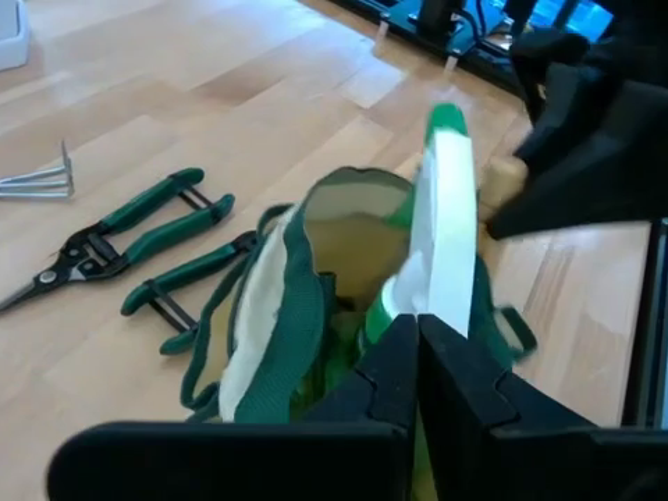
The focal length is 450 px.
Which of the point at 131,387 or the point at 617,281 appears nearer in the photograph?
the point at 131,387

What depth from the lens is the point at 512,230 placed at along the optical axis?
0.187 m

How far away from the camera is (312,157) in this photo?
42.9cm

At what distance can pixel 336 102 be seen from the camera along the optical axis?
0.495 m

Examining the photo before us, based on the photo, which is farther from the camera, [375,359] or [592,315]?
[592,315]

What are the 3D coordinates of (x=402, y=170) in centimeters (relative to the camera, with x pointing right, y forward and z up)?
(6.8, 43.8, 7.8)

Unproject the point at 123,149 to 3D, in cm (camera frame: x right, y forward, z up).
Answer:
(-17.5, 39.2, 8.4)

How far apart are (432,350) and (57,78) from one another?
47.6 cm

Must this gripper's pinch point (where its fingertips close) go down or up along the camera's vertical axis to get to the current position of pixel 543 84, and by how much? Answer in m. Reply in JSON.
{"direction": "up", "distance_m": 0.115}

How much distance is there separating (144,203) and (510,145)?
390 millimetres

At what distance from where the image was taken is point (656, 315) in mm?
381

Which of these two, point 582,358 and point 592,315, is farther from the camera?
point 592,315

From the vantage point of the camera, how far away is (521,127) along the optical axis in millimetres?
538

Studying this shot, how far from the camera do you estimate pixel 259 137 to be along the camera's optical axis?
0.434 metres

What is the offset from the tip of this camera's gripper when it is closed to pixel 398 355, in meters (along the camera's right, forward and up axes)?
(-0.008, -0.029, 0.001)

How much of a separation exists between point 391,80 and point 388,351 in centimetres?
52.1

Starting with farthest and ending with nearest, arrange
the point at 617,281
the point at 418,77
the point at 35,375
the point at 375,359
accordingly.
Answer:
the point at 418,77 > the point at 617,281 > the point at 35,375 > the point at 375,359

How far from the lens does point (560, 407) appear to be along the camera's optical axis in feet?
0.200

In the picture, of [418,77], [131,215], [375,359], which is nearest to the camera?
[375,359]

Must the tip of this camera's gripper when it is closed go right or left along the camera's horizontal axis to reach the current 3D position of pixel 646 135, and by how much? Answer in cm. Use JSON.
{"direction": "right", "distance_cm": 9.6}

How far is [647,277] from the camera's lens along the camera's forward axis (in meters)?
0.415

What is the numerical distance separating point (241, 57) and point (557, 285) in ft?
1.346

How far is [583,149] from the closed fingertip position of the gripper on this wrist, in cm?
11.9

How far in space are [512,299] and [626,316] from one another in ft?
0.370

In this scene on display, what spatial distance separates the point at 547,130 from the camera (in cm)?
19.6

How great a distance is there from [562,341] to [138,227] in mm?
341

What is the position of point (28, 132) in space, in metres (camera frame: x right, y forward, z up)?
(-0.247, 0.385, 0.095)
